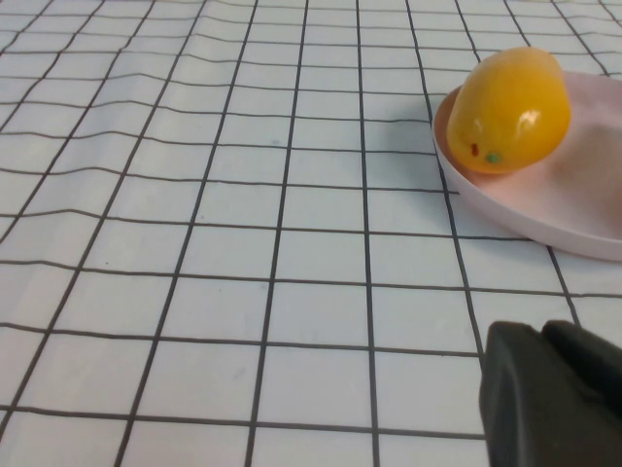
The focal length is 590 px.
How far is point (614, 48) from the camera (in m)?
0.47
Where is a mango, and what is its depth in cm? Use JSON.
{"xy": [508, 111], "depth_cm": 30.3}
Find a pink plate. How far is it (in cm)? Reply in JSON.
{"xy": [573, 208], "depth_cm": 32.4}
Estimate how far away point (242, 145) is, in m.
0.37
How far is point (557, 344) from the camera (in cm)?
9.9
